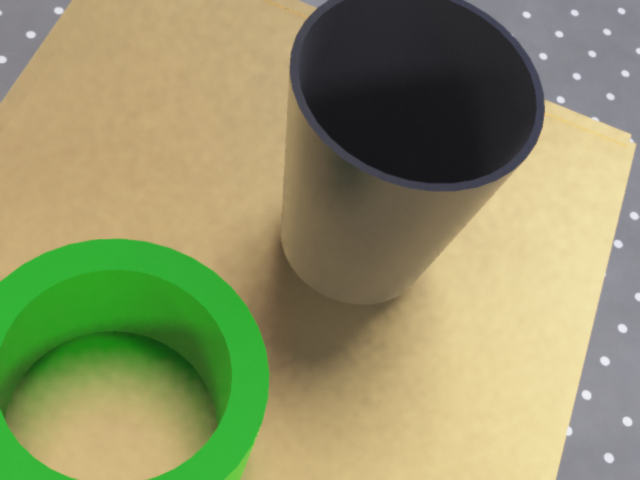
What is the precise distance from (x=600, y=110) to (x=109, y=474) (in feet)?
3.368

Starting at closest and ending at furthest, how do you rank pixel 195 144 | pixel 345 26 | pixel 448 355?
pixel 345 26, pixel 448 355, pixel 195 144

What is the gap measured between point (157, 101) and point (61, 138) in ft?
0.149

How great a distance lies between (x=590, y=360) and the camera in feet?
3.675

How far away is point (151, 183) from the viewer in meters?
0.455

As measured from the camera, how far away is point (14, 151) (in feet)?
1.477

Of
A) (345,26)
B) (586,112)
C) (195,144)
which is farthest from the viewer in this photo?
(586,112)

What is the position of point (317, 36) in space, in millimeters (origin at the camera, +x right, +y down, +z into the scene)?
(-1, -72, 386)

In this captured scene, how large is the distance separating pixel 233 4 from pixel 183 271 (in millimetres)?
180

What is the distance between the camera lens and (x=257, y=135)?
1.567 feet

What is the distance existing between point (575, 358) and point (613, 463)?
0.663 metres

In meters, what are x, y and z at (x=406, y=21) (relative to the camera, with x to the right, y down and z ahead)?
(0.032, -0.081, 0.404)

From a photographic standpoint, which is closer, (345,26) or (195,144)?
(345,26)

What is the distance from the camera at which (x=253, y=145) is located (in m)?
0.474

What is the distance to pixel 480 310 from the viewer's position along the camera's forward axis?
1.486 ft

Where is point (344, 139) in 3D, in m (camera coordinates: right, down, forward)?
(0.010, -0.041, 0.450)

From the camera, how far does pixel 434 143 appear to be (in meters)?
0.440

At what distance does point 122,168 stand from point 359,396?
0.137m

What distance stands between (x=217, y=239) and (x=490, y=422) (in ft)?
0.430

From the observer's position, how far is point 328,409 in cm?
41.7

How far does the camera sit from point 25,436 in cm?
39.0

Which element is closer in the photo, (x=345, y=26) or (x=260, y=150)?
(x=345, y=26)
